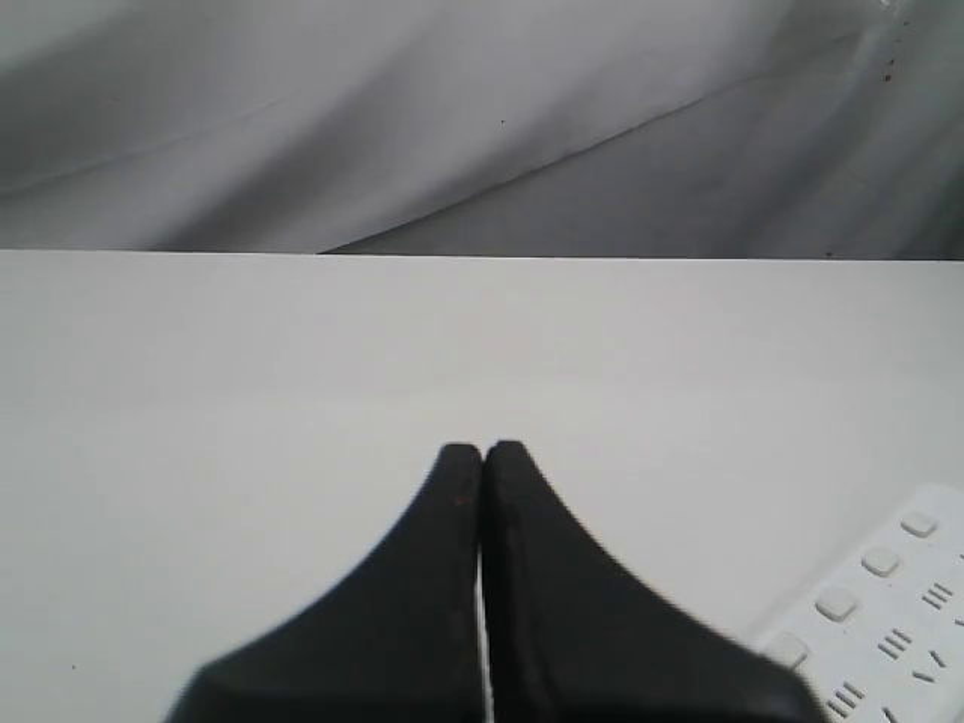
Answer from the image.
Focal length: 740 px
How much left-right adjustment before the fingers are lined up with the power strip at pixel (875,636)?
right: 16.0cm
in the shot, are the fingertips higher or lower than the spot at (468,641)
higher
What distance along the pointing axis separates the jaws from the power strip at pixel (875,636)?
14.1cm
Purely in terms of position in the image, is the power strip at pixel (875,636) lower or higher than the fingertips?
lower
